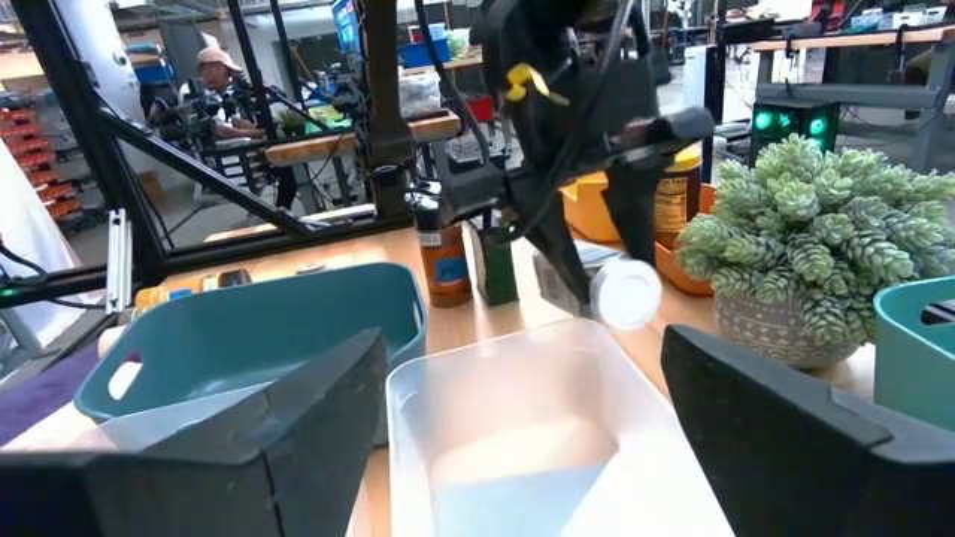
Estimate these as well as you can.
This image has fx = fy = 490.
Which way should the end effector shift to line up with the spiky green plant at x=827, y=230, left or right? Right, I think.
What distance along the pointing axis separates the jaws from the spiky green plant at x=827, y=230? Estimated 16.5cm.
